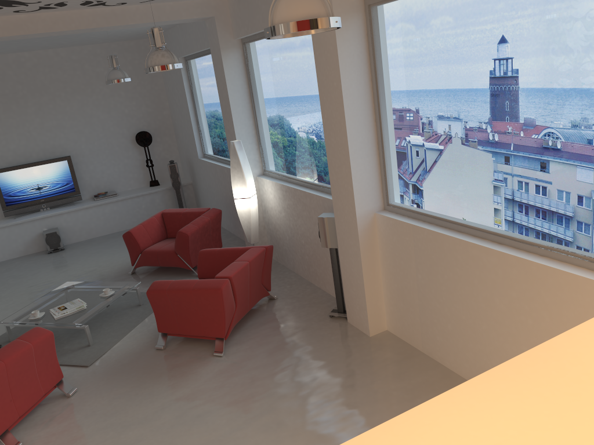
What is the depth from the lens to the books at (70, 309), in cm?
586.9
